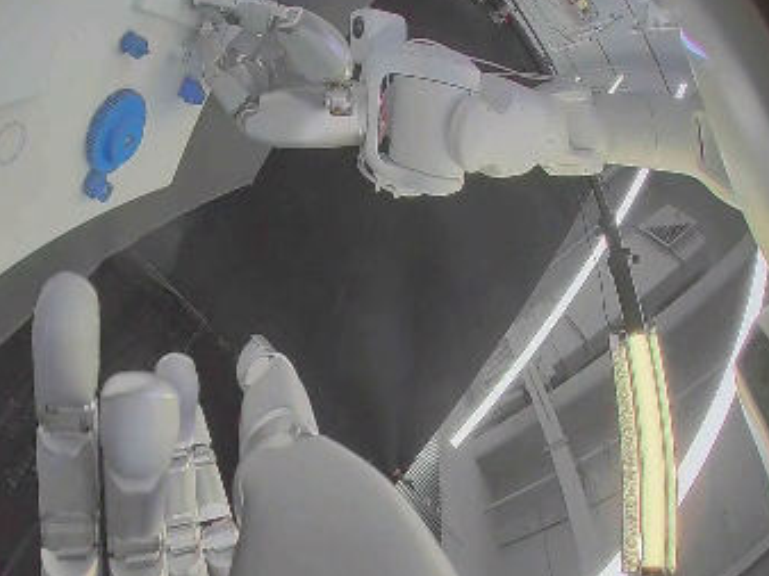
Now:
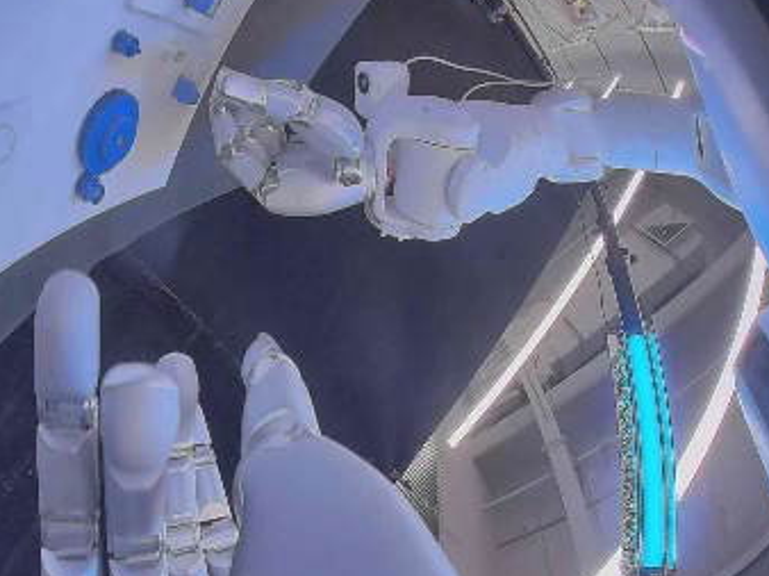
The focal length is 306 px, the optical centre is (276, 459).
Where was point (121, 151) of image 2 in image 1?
[128, 150]
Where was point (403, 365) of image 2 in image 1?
[406, 364]
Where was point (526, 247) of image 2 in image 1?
[529, 247]
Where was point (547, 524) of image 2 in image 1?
[549, 525]
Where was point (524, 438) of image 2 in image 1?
[526, 438]
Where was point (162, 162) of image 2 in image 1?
[168, 163]
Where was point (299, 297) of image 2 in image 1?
[302, 296]
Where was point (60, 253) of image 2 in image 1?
[66, 251]
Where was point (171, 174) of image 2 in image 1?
[176, 174]
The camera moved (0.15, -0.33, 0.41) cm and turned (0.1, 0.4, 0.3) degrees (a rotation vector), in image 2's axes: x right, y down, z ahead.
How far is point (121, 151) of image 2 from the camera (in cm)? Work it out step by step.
In image 1: (128, 150)
Lens distortion: too large to triangulate
Estimated depth: about 18.5 cm
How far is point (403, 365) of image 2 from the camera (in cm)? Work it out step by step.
In image 1: (406, 364)
Lens distortion: too large to triangulate
Estimated depth: about 119.3 cm
